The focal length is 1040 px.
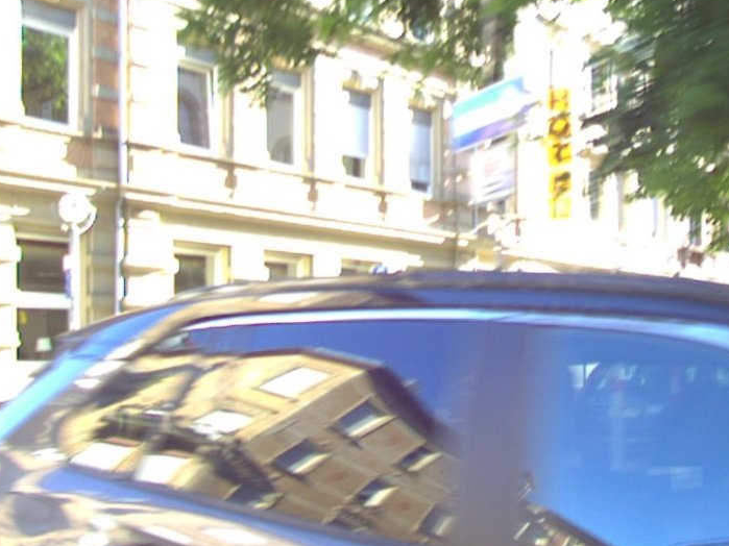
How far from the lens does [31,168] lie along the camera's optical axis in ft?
54.5

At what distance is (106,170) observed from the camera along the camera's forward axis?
58.3 feet

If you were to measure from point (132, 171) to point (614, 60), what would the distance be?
1466cm

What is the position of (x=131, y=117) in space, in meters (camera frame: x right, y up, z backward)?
(-4.01, 2.59, -18.20)

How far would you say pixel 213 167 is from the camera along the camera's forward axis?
64.0 feet

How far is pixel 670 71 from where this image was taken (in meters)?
3.91

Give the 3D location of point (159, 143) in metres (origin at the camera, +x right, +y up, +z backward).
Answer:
(-3.61, 2.19, -18.51)

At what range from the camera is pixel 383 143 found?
23311 mm

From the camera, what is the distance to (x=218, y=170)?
1967cm

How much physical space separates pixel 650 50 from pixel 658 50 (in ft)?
0.27

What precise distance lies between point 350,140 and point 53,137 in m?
7.49

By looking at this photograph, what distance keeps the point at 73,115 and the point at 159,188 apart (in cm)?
182

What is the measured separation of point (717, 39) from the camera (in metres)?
3.60

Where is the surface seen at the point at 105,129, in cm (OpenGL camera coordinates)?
(-437, 234, -1781)

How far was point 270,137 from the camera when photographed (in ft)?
75.4

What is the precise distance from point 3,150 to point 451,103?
11981 millimetres

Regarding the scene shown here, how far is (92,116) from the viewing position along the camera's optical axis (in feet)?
58.2

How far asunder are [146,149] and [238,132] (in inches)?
91.1
